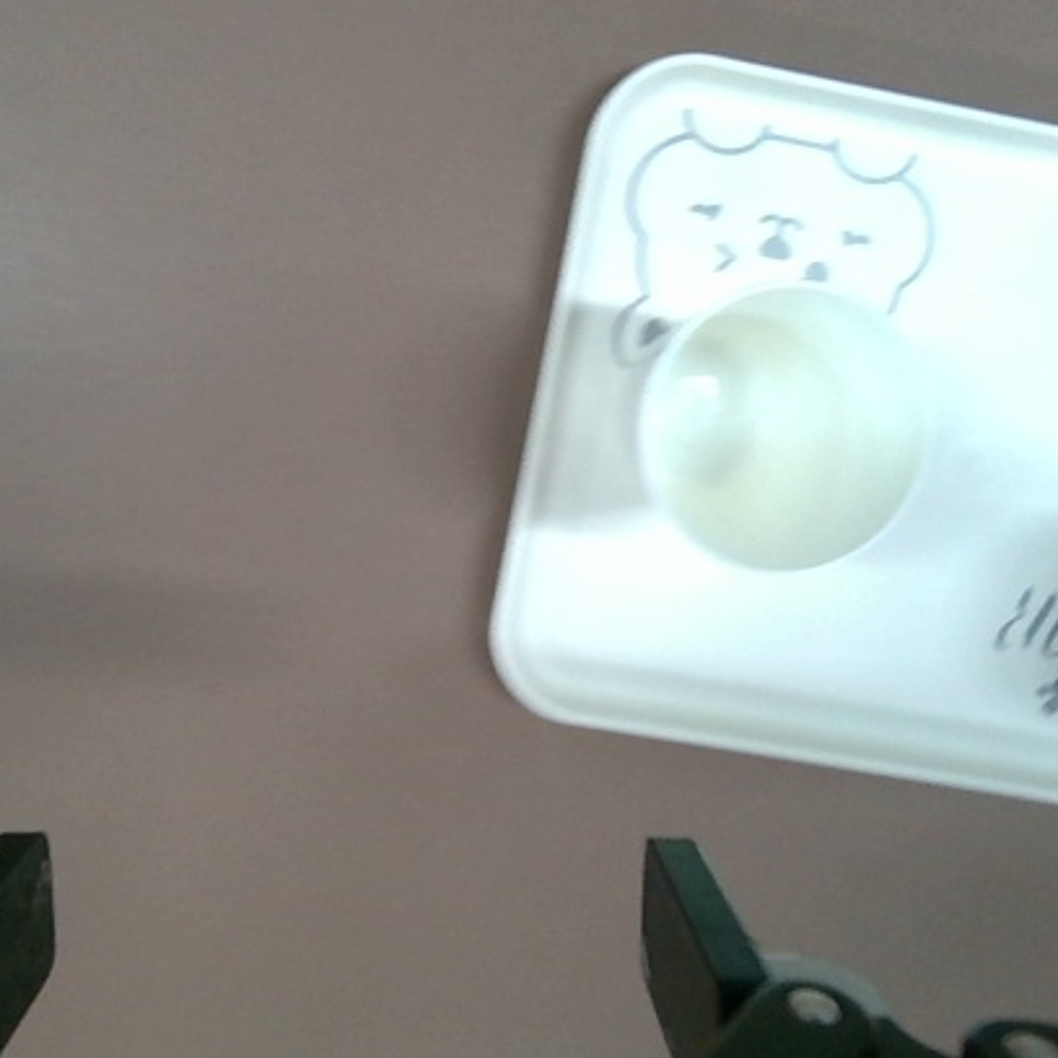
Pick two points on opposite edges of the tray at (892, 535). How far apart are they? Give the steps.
True span ≈ 22.3 cm
Edges: (853, 769), (964, 109)
Span in the image = √((964 − 853)² + (769 − 109)²) = 669 px
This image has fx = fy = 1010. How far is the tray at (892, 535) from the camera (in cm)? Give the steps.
Depth = focal length × true span ÷ span in the image = 1010 × 22.3 ÷ 669 = 33.7 cm
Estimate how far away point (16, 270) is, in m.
0.33
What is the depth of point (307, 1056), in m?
0.38
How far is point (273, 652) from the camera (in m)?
0.35
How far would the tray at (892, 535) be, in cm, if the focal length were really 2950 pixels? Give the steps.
Depth = focal length × true span ÷ span in the image = 2950 × 22.3 ÷ 669 = 98.3 cm
